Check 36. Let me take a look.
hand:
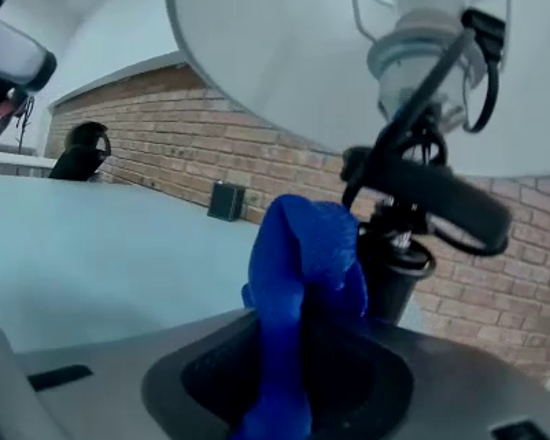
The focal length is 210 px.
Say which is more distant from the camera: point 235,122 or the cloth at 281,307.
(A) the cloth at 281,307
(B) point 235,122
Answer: (B)
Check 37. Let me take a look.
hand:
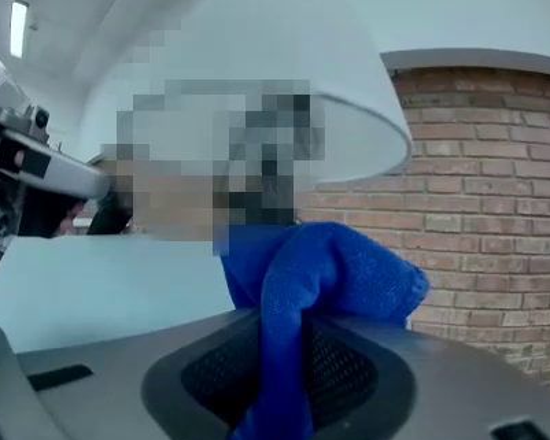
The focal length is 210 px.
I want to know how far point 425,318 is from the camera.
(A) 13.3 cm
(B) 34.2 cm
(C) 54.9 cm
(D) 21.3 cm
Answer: (C)
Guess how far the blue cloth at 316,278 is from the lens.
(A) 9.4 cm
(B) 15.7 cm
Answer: (A)
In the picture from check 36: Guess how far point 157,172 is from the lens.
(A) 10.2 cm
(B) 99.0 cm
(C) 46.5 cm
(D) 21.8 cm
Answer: (B)
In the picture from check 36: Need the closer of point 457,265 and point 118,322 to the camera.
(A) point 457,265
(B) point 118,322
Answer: (B)
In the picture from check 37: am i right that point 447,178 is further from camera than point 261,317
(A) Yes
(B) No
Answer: (A)
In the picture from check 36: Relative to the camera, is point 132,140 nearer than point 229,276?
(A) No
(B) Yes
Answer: (A)
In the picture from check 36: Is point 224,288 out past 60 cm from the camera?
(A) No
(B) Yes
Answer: (A)
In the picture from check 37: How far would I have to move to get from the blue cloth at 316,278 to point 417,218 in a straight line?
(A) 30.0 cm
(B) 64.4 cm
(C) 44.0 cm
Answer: (B)
